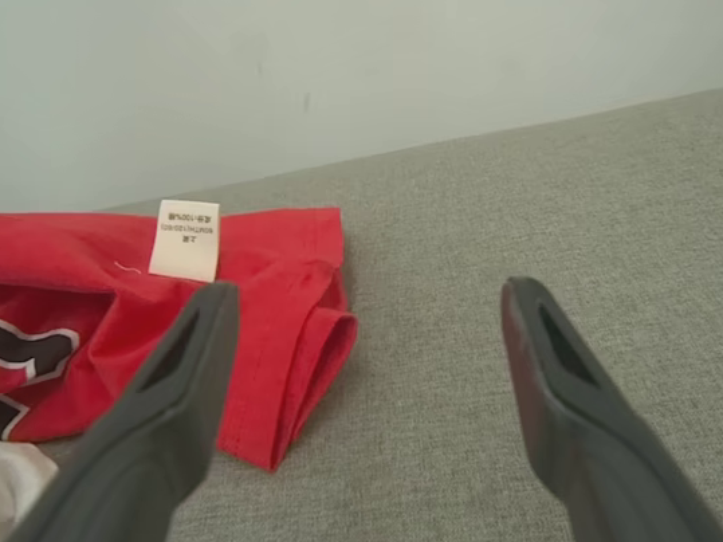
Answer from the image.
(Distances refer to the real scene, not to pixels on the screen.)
The segment joining the spot at x=490, y=63 and the spot at x=715, y=380 has a length of 0.38 meters.
The camera is separated from the spot at x=490, y=63 by 0.53 meters.
Between the spot at x=431, y=24 and the spot at x=715, y=380, the object deeper in the scene is the spot at x=431, y=24.
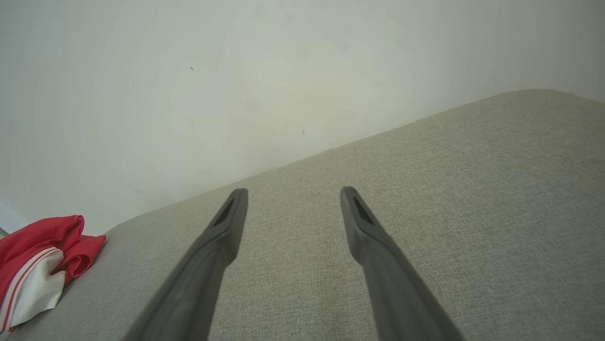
The segment joining the spot at x=338, y=246 and the spot at x=97, y=31 has a length of 0.68 meters.
The camera is separated from the spot at x=120, y=64 by 0.52 meters.
Between the spot at x=91, y=144 and the spot at x=97, y=31, the object deeper in the scene is the spot at x=91, y=144.
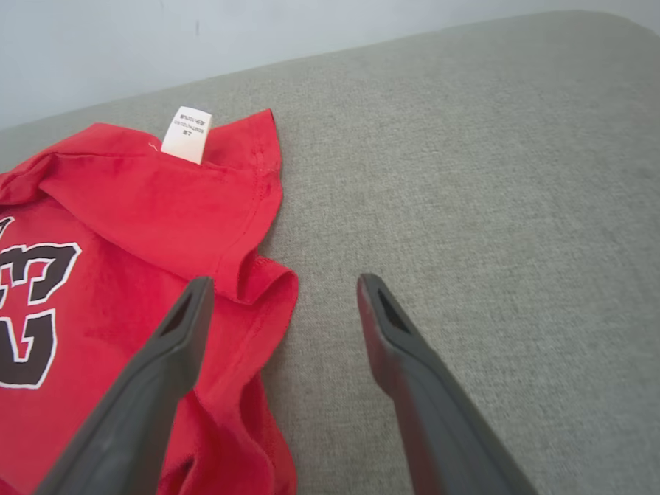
The segment joining the spot at x=559, y=49 and the spot at x=502, y=131 has a length of 0.12 meters.
The camera is separated from the spot at x=467, y=138 by 0.23 meters.
Between the spot at x=515, y=61 and the spot at x=502, y=131, the object deeper in the scene is the spot at x=515, y=61.
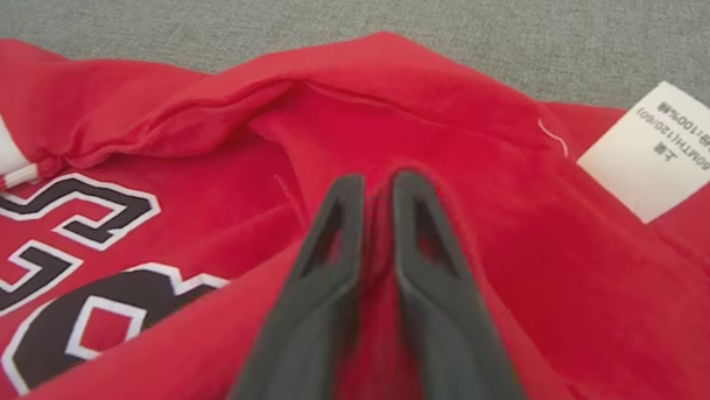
The segment joining the spot at x=451, y=139 and the spot at x=553, y=258 has a length of 0.04 meters.
The camera is separated from the spot at x=510, y=48 by 0.21 meters.
Between the spot at x=549, y=190 and the spot at x=15, y=292, the object deeper in the scene is the spot at x=15, y=292.
